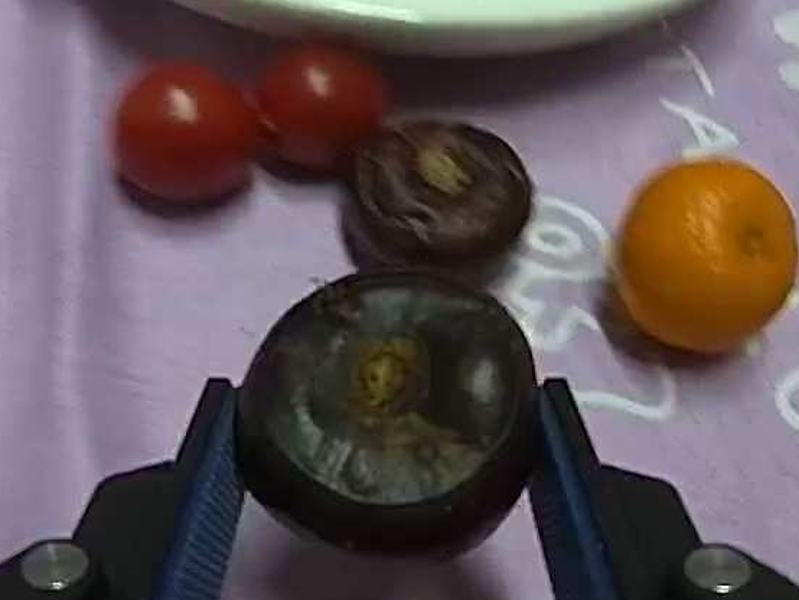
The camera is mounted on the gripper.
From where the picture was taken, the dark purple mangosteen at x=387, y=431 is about 10.8 cm away.
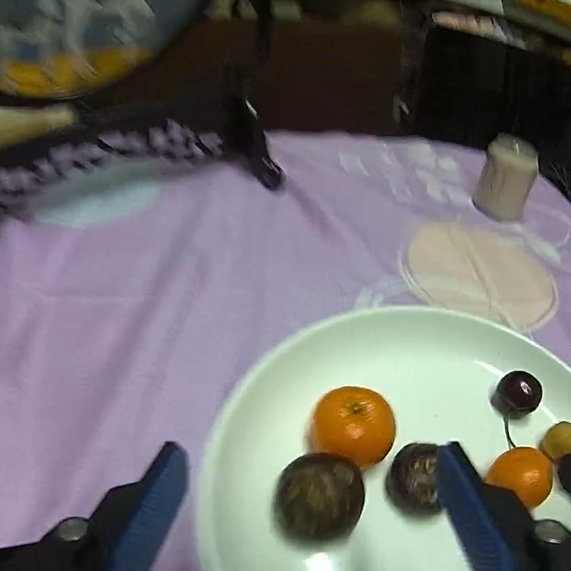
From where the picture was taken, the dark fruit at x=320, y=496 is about 18.0 cm away.
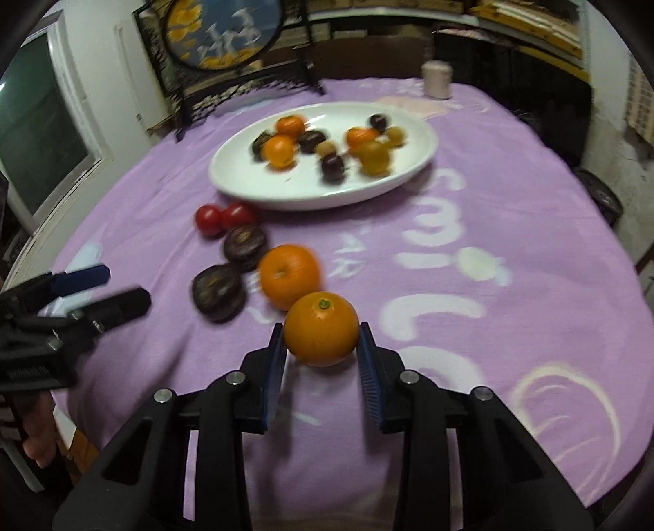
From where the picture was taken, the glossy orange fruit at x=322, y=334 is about 10.2 cm away.
